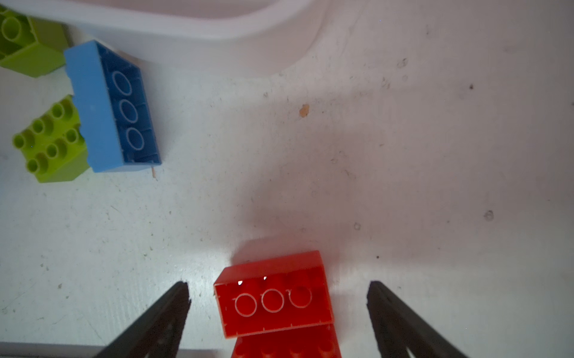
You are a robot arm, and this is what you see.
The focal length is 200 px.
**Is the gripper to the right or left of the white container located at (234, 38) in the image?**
Right.

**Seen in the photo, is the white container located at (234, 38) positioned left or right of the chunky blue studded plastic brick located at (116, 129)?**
Right.

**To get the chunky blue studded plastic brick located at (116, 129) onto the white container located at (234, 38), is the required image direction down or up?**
Up.

